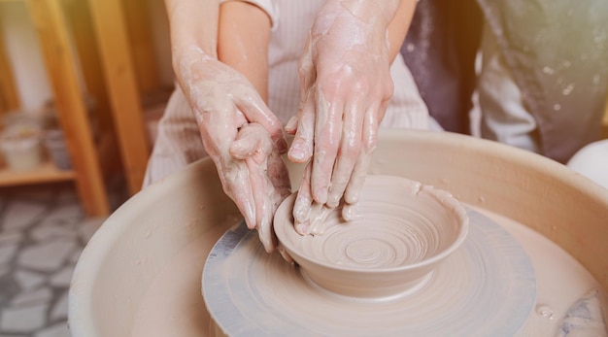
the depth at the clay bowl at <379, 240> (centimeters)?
72.2
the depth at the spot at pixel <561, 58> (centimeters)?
98.3
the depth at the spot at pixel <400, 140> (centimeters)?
86.5
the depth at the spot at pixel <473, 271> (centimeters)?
69.3
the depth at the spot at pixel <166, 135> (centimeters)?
95.9
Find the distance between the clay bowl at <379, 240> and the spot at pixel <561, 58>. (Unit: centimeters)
40.2
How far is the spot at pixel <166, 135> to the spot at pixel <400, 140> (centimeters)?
27.4
